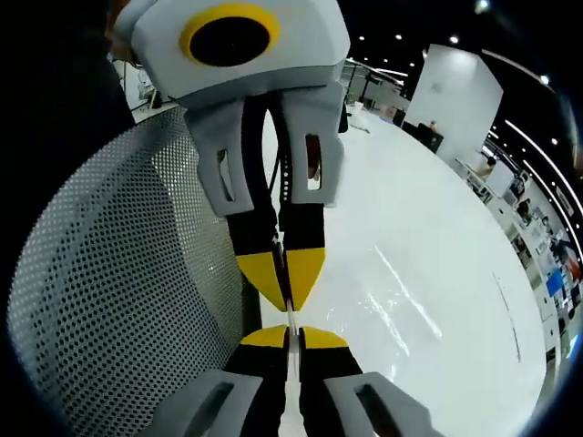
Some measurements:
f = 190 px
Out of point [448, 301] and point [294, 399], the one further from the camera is point [448, 301].
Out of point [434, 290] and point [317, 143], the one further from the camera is point [434, 290].
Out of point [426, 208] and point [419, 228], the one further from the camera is point [426, 208].
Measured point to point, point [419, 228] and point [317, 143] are 33.6 cm apart.
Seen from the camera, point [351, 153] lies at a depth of 48.9 cm.
